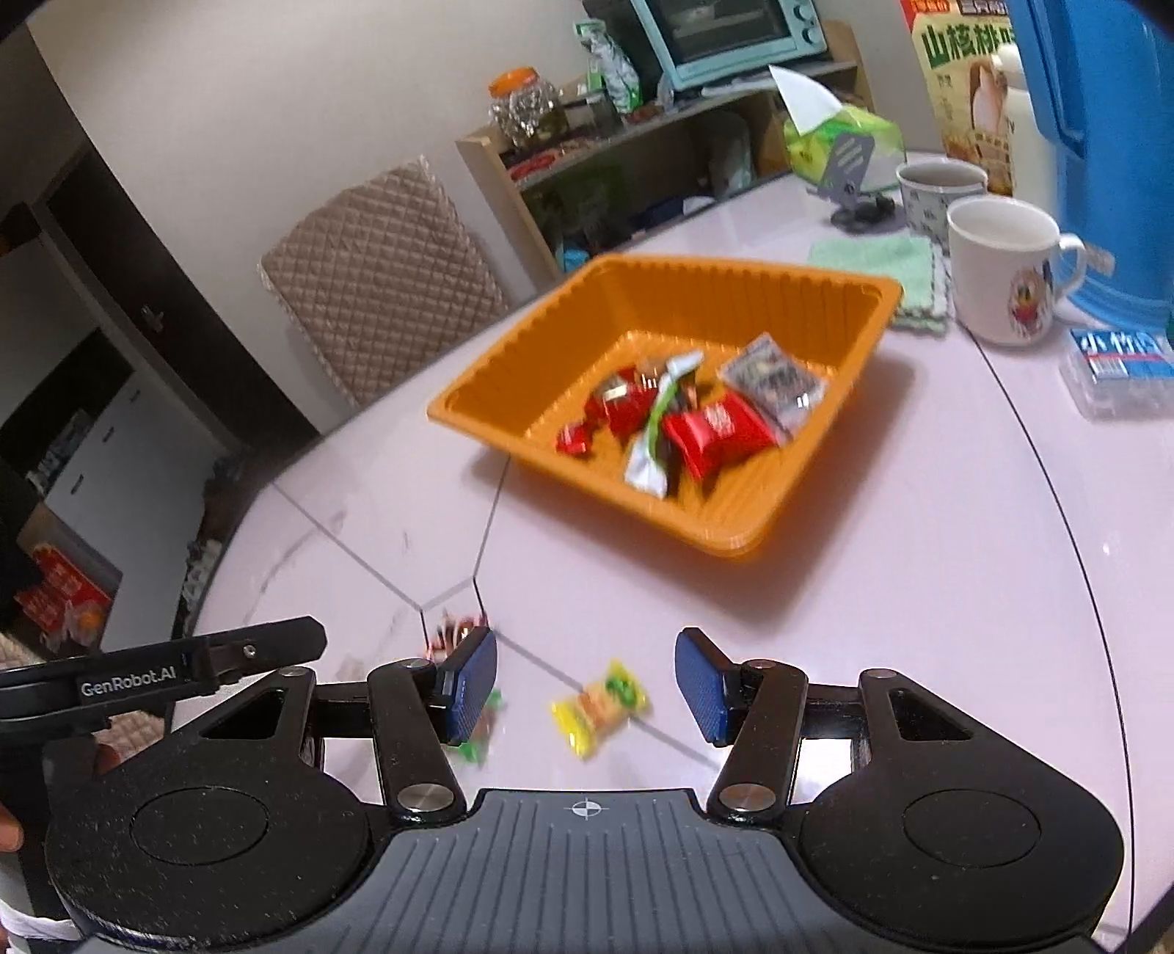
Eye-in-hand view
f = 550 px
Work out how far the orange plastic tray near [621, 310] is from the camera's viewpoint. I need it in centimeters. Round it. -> 46 cm
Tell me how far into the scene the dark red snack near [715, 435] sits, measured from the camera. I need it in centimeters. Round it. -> 31 cm
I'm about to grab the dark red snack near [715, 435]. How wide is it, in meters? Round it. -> 0.04 m
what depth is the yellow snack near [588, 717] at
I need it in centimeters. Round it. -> 25 cm
